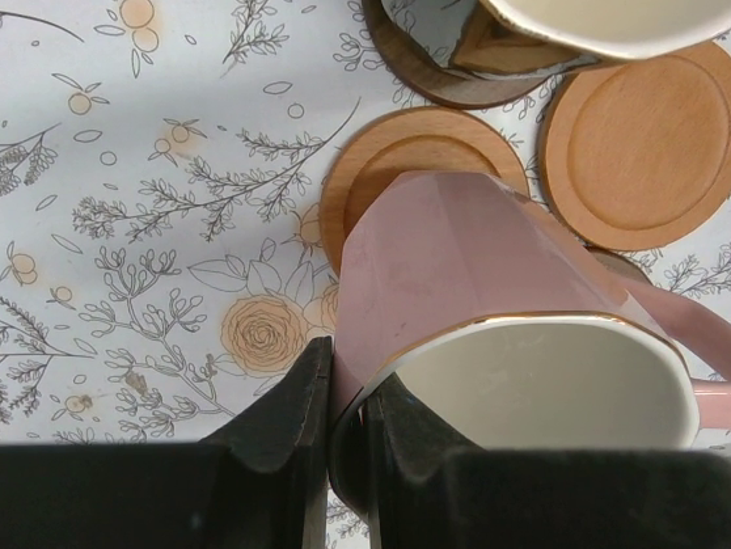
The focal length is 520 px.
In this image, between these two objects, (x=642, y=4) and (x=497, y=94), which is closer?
(x=642, y=4)

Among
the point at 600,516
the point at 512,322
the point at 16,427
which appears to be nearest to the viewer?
the point at 600,516

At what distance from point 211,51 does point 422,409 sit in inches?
6.70

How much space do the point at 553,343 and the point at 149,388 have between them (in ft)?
0.60

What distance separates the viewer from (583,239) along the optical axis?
0.23 metres

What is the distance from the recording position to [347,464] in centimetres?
11.3

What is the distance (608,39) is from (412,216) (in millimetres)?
65

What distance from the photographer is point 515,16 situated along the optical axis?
0.310 feet

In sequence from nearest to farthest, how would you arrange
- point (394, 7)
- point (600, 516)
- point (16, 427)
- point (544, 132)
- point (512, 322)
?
point (600, 516)
point (512, 322)
point (394, 7)
point (544, 132)
point (16, 427)

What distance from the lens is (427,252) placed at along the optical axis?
0.13m

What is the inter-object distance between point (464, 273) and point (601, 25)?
55 mm

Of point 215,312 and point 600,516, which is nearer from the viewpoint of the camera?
point 600,516

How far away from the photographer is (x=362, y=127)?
21.3cm

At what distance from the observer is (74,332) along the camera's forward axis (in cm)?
22.7

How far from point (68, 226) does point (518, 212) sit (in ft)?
0.60

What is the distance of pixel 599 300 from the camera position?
0.343 ft

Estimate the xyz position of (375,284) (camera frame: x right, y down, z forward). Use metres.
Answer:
(0.002, 0.003, 0.126)

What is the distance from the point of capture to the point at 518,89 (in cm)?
21.0

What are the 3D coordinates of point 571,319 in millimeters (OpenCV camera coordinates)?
(39, 8, 98)

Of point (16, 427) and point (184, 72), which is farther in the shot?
point (16, 427)

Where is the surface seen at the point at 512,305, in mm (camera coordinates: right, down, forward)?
(28, 6, 100)

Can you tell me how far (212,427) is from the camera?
0.24m

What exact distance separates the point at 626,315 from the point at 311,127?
14.7 centimetres
